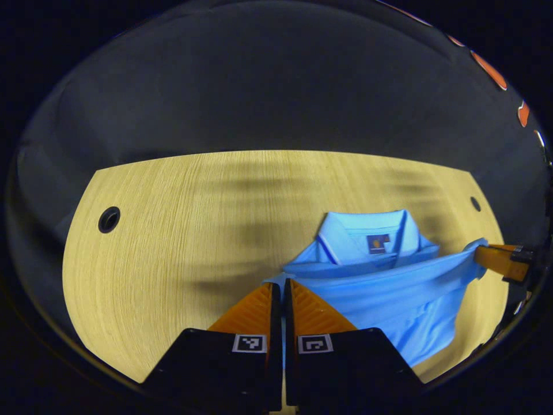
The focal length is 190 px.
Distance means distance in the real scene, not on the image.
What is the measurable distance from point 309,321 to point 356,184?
273 millimetres

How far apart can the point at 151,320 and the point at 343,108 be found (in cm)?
43.7

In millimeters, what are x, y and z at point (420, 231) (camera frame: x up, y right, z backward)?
(-47, 251, -246)

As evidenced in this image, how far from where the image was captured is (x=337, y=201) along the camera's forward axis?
0.28 meters

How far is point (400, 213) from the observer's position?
0.832 feet

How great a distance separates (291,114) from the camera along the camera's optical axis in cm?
24.4

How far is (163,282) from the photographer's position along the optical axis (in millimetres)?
192

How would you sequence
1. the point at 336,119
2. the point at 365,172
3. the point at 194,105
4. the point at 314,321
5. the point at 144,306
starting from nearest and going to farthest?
the point at 314,321 < the point at 144,306 < the point at 194,105 < the point at 336,119 < the point at 365,172

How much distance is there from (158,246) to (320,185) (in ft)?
0.89

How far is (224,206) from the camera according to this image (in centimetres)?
26.3

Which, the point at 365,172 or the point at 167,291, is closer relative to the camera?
the point at 167,291

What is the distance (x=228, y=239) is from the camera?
23.4 centimetres

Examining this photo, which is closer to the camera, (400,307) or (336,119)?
(400,307)

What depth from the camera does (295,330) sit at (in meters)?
0.07

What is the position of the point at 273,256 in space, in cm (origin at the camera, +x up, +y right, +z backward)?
(-6.9, -0.4, -22.3)

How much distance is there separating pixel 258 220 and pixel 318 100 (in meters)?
0.21

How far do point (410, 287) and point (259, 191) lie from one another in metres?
0.28

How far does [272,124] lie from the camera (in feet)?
0.86

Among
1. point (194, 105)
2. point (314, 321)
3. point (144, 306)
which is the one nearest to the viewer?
point (314, 321)

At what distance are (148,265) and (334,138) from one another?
0.38 metres

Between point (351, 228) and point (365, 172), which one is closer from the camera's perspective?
point (351, 228)

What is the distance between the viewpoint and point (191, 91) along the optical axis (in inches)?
7.30

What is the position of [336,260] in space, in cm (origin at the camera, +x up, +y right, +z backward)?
(-7.4, 7.5, -21.2)
